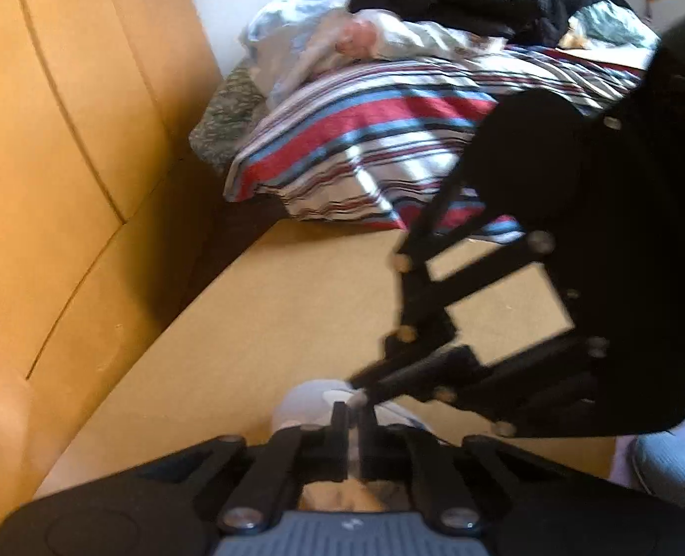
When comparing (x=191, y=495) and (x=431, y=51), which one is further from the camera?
(x=431, y=51)

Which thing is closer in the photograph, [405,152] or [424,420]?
[424,420]

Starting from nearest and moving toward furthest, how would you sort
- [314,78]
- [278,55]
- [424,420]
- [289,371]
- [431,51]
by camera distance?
[424,420]
[289,371]
[431,51]
[314,78]
[278,55]

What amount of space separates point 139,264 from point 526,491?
848 millimetres

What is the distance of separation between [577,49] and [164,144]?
1.062 m

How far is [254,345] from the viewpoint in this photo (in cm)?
40.6

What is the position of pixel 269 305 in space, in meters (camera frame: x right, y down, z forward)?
(-0.091, 0.033, 0.456)

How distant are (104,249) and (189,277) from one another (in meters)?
0.321

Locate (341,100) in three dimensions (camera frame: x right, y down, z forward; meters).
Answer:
(-0.002, -0.223, 0.426)

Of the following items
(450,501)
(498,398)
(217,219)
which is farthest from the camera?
(217,219)

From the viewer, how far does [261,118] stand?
0.866m

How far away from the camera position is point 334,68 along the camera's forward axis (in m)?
0.485

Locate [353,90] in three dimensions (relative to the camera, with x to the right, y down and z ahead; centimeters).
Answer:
(1.2, -23.7, 42.4)

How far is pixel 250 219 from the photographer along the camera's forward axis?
1105mm

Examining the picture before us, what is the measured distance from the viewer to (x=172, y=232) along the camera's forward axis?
3.001 ft

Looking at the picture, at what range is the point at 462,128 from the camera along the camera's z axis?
0.452 m

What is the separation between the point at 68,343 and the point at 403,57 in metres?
0.665

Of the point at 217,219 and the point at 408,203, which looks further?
the point at 217,219

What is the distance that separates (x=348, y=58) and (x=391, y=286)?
1.079 ft

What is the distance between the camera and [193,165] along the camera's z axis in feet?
3.645

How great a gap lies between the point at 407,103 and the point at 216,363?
0.395 metres

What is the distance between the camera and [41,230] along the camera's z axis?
1.550 ft

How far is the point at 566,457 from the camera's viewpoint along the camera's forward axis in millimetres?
219
